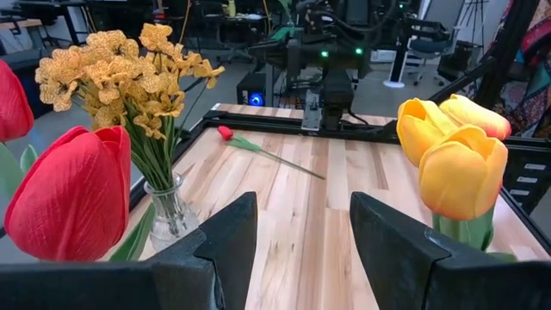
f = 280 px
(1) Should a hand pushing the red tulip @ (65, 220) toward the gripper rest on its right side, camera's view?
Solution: no
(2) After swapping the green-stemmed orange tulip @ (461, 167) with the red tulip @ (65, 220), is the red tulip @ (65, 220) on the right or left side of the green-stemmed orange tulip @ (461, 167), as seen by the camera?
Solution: right
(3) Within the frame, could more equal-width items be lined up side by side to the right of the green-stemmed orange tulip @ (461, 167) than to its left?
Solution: no
